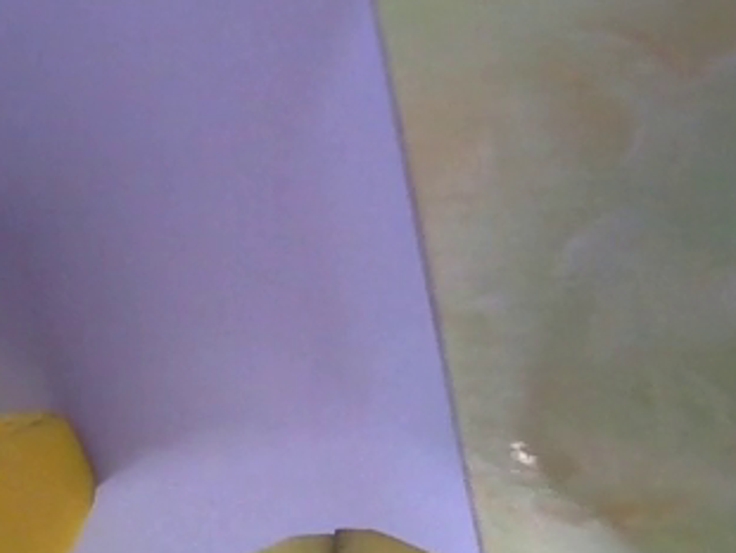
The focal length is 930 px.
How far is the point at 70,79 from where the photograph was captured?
0.434 ft

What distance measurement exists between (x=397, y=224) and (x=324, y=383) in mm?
26

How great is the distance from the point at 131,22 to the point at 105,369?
5.7 centimetres

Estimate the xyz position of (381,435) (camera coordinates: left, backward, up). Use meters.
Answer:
(-0.001, -0.115, -0.019)

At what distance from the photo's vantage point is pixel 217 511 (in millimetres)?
142

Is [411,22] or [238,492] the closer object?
[411,22]

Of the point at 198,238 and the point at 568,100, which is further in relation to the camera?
the point at 198,238

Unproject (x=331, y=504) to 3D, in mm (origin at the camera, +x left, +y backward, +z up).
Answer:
(5, -125, -30)

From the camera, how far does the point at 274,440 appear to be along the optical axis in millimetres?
129

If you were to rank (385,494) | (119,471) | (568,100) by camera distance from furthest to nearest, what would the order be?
(119,471), (385,494), (568,100)

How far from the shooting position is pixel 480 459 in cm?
10.6

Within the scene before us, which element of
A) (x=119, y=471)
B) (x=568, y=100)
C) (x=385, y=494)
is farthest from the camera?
(x=119, y=471)

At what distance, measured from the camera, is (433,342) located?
0.105 meters

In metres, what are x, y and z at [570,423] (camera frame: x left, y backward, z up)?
(-0.021, -0.097, -0.015)

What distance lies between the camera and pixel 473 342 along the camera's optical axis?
101 mm

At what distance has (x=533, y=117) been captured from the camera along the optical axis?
8.8 centimetres

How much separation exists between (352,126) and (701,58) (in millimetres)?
39

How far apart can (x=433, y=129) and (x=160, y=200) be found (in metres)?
0.049

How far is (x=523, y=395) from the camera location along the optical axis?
0.326 feet

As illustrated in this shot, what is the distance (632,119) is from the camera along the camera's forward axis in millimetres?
82

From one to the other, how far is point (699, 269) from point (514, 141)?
21mm

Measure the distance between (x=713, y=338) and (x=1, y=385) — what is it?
12.3 cm

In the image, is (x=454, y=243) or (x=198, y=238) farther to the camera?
(x=198, y=238)
